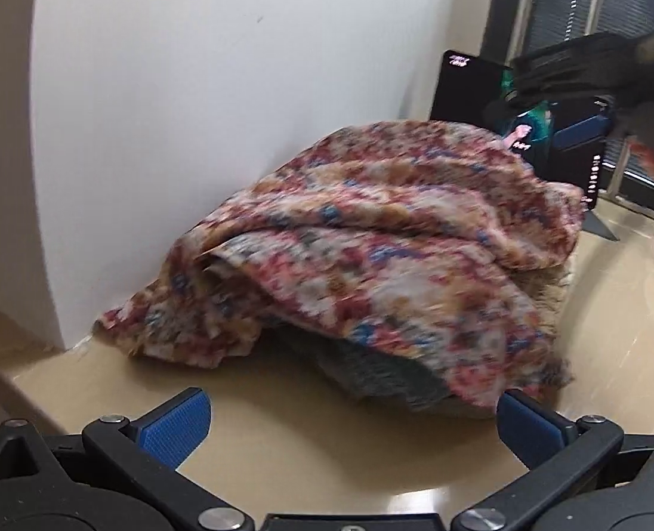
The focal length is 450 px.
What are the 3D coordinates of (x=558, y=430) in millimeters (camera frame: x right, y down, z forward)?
(56, 40, 92)

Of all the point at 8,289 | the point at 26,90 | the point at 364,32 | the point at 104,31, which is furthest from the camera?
the point at 364,32

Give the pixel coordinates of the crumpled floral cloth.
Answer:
(364, 260)

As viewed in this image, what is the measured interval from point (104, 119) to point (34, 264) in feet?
0.238

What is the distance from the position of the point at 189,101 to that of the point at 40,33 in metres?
0.104

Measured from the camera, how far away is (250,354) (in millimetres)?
218

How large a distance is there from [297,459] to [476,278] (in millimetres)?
115

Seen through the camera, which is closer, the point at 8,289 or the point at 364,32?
the point at 8,289

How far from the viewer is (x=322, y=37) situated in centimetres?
32.9

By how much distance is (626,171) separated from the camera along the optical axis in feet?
2.311

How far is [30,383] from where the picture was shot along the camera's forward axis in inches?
6.72

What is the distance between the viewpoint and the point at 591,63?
0.201 metres

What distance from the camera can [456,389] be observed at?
0.539 feet

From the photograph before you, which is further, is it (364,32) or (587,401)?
(364,32)

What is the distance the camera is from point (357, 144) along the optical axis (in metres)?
0.342

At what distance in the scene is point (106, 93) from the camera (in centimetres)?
17.1

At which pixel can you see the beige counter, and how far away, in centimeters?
(639, 368), 25.0 centimeters

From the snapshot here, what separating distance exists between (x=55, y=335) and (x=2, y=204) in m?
0.070

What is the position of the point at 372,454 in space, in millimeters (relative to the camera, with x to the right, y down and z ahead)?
(18, 78, 173)
